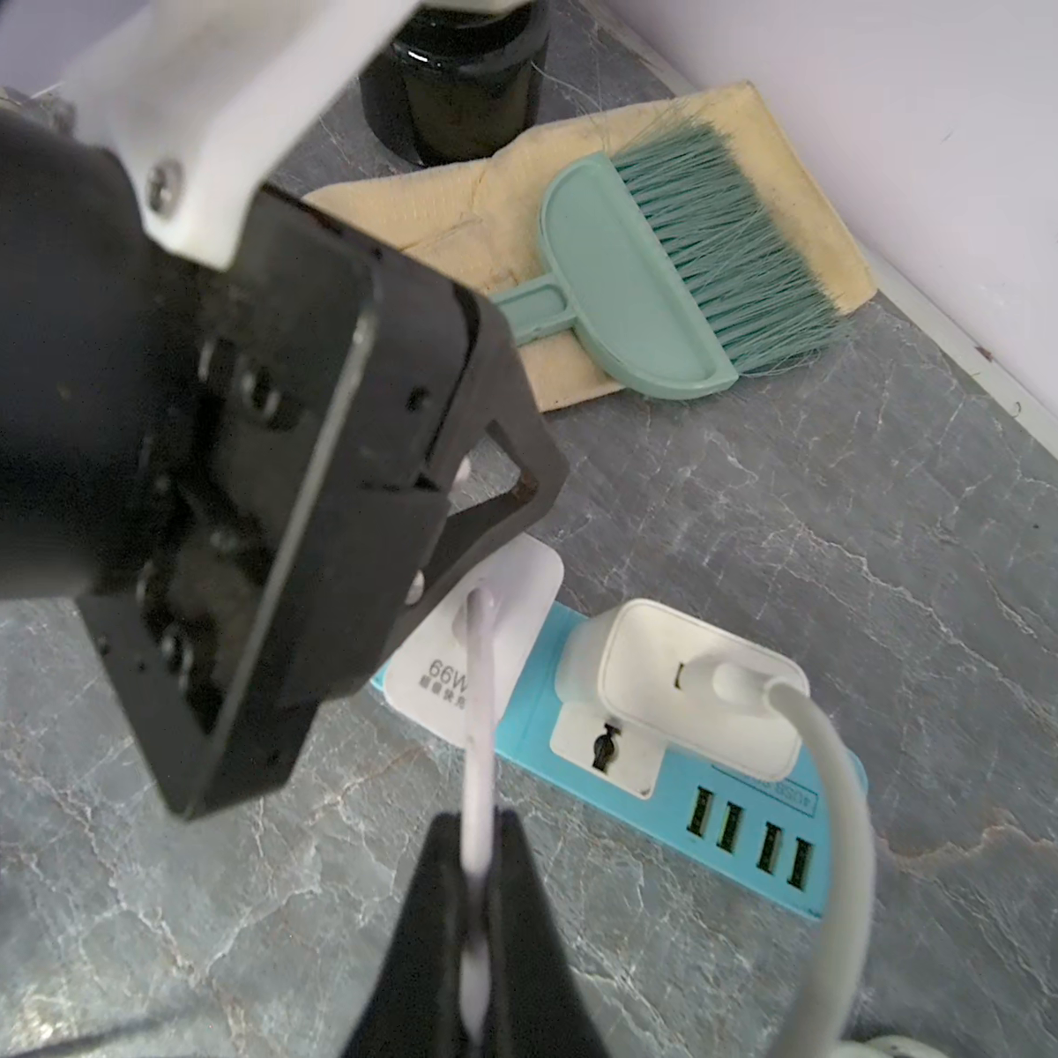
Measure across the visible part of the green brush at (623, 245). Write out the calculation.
Physical span ≈ 12.2 cm
Endpoints: (570, 164), (719, 390)
Span in the image = √((719 − 570)² + (390 − 164)²) = 271 px
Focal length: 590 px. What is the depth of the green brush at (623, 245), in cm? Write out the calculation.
Distance = focal length × physical span / span in the image = 590 × 12.2 / 271 = 26.6 cm
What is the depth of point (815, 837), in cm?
16.9
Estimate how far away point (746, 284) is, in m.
0.26
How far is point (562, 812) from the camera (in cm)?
19.9
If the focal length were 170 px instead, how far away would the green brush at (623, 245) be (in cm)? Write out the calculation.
Distance = focal length × physical span / span in the image = 170 × 12.2 / 271 = 7.7 cm
